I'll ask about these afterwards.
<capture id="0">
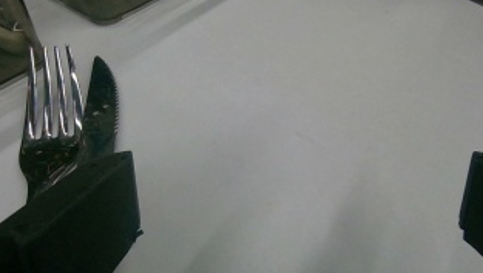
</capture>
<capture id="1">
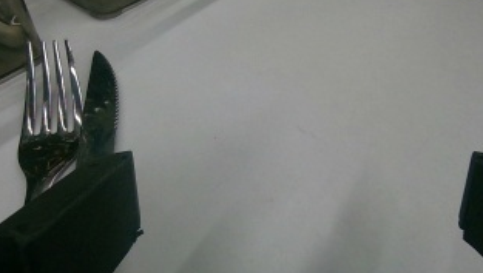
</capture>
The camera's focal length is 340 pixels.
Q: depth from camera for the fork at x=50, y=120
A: ~15.4 cm
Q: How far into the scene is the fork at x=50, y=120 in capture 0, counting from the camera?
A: ~15.7 cm
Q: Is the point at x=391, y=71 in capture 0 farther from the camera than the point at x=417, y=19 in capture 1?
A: nope
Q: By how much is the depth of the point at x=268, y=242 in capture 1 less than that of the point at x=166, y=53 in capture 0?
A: 6.8 cm
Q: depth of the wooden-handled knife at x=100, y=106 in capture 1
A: ~16.0 cm
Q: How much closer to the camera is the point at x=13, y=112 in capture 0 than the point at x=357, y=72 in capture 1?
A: 3.6 cm
